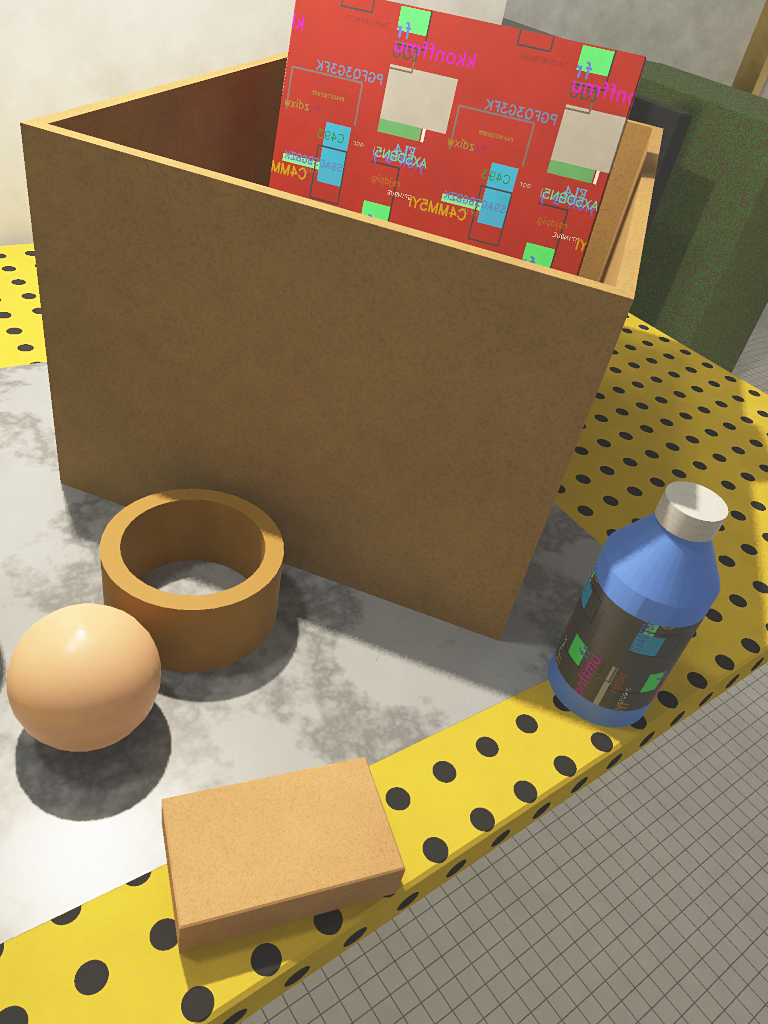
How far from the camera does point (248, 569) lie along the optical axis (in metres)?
0.467

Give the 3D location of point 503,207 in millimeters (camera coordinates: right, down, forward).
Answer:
(79, -201, 516)

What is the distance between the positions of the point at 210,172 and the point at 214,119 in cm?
19.9

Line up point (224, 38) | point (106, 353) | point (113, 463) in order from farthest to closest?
1. point (224, 38)
2. point (113, 463)
3. point (106, 353)

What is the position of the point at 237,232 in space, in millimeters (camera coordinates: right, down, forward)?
(-70, -133, 372)

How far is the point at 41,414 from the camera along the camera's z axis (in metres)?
0.565

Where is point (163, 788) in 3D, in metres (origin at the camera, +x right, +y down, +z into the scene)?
(-0.102, 0.128, 0.361)

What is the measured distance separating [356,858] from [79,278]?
32.1 centimetres

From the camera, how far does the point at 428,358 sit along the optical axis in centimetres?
37.8

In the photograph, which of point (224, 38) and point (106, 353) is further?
point (224, 38)

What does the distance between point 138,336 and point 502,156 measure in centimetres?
26.2

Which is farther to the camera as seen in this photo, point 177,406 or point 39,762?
point 177,406

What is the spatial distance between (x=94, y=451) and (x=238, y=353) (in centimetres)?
13.5

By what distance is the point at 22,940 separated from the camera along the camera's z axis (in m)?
0.304

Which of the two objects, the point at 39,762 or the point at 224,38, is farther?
the point at 224,38

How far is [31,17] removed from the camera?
67.8cm

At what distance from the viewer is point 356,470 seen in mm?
430

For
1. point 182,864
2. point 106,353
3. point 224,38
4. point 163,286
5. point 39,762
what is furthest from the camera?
point 224,38

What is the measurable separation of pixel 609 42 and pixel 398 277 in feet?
8.897

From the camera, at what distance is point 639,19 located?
2513 millimetres

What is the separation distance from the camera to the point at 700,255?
2292mm

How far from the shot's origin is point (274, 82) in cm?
59.7

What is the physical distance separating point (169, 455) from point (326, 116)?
255mm
